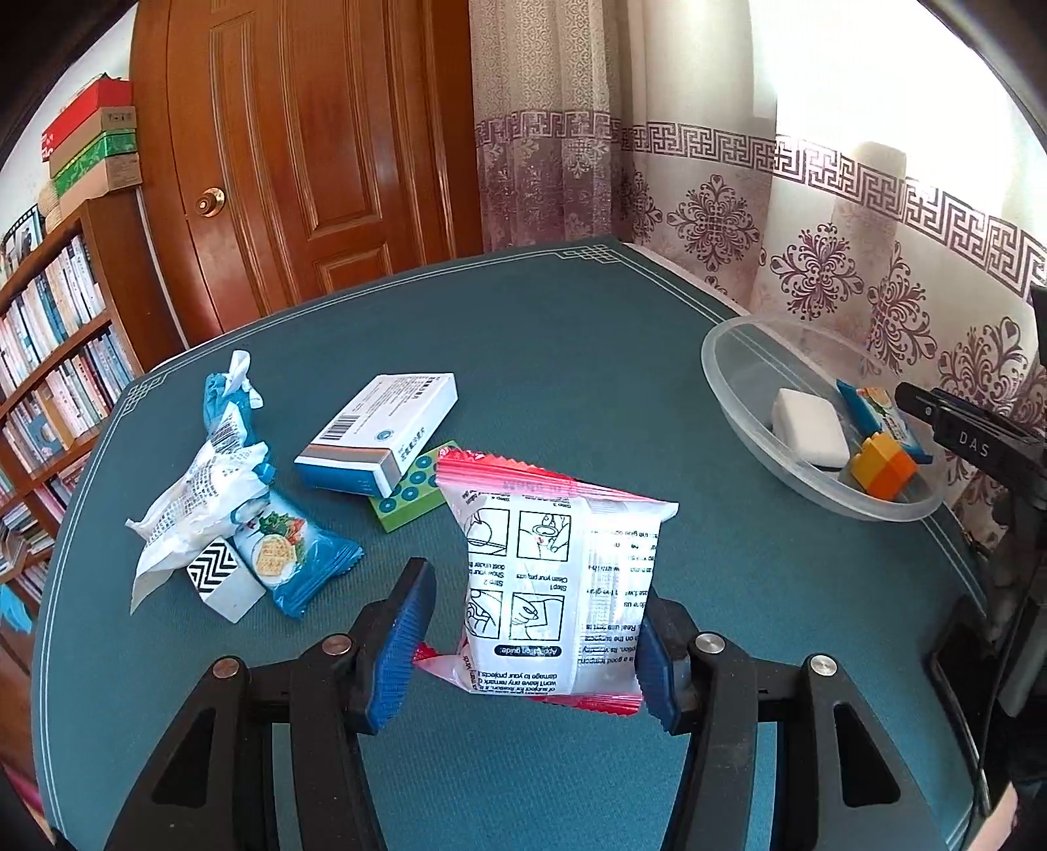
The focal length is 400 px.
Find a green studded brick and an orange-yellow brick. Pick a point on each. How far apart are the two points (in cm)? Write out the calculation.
Green studded brick: at (416, 495), depth ≈ 21.0 cm
Orange-yellow brick: at (874, 468), depth ≈ 20.0 cm
Offset across the image ≈ 29.7 cm
Depth offset = 21.0 − 20.0 = 1.0 cm
Total distance = √(offset across the image² + depth offset²) = √(29.7² + 1.0²) = 29.7 cm
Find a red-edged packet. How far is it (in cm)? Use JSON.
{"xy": [561, 550], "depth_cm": 8.8}
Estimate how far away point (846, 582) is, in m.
0.169
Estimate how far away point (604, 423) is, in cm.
26.4
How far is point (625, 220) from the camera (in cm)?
55.3
